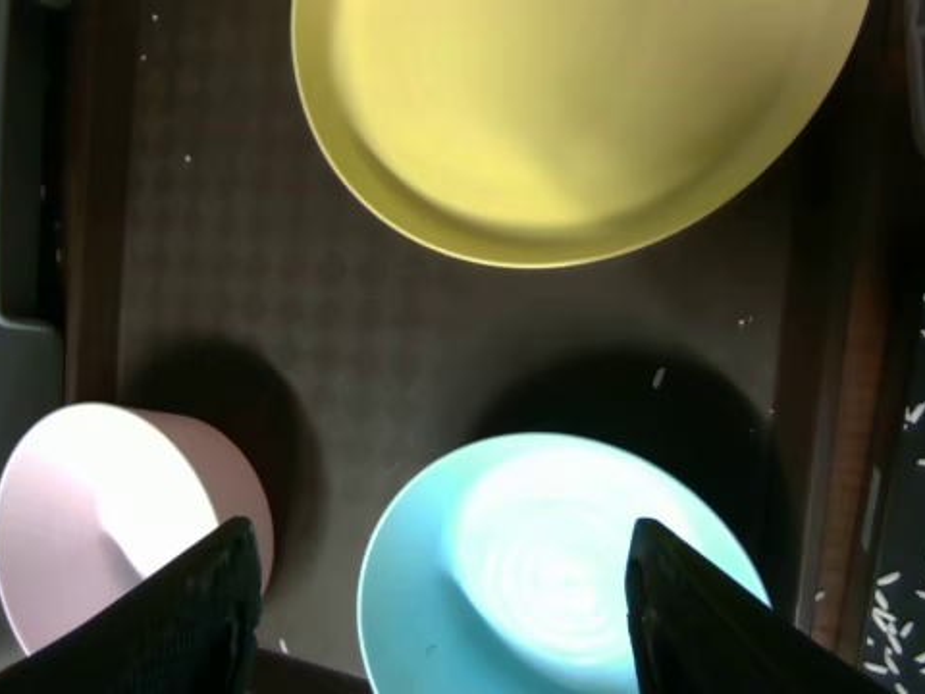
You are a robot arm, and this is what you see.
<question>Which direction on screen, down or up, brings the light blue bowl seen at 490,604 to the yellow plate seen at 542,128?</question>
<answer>Up</answer>
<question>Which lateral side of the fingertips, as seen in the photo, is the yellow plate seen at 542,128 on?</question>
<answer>Right</answer>
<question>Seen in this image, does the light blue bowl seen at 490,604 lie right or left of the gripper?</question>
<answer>Right</answer>
